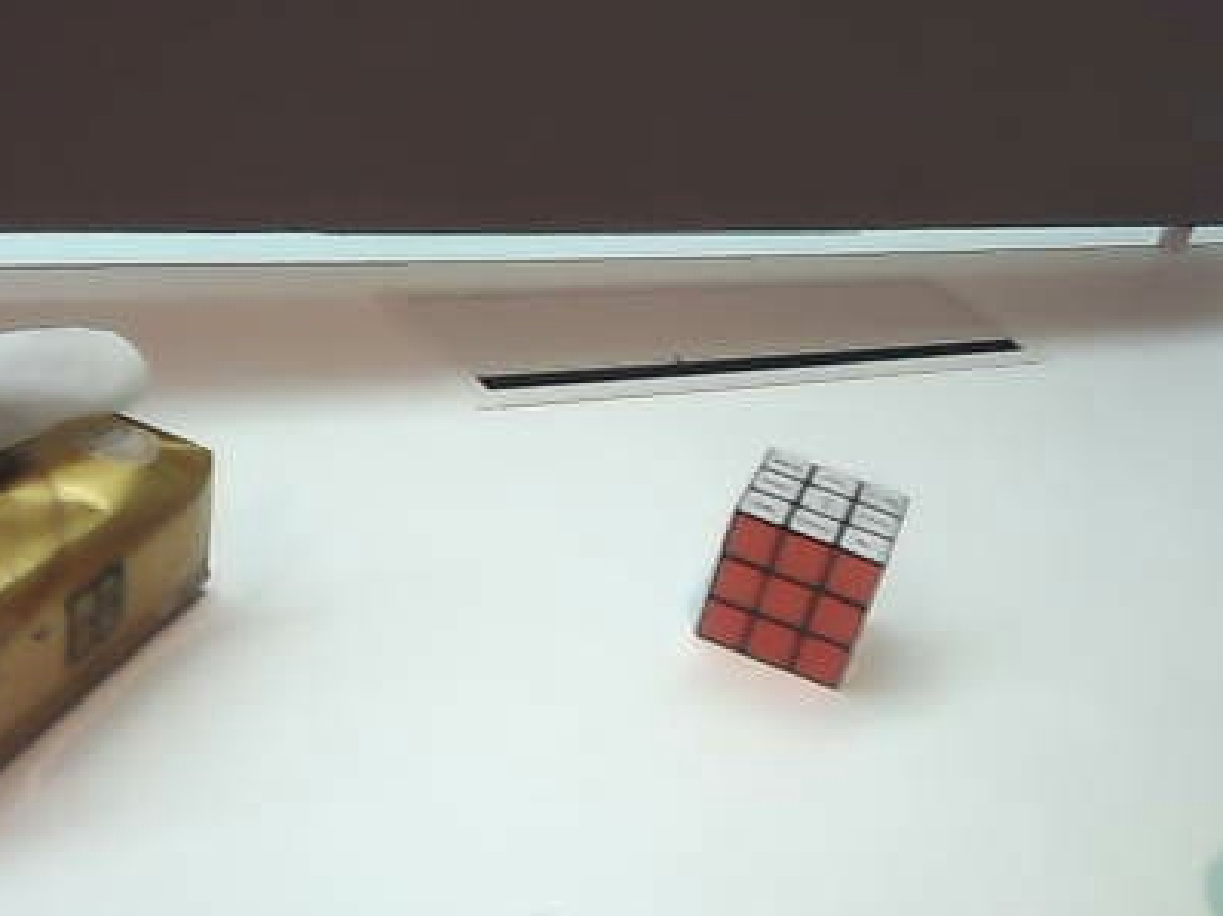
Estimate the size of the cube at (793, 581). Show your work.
Real size ~ 7.7 cm
Edge pixels: (764, 659), (836, 470)
Size in the image = sqrt((836 - 764)**2 + (659 - 470)**2) = 202 px
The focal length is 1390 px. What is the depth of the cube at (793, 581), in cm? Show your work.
Distance = focal length * real size / size in the image = 1390 * 7.7 / 202 = 53.0 cm
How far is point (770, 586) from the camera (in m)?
0.499
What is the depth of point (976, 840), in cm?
46.0
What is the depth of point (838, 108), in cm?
82.3
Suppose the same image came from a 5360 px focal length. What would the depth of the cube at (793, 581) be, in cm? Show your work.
Distance = focal length * real size / size in the image = 5360 * 7.7 / 202 = 204.3 cm
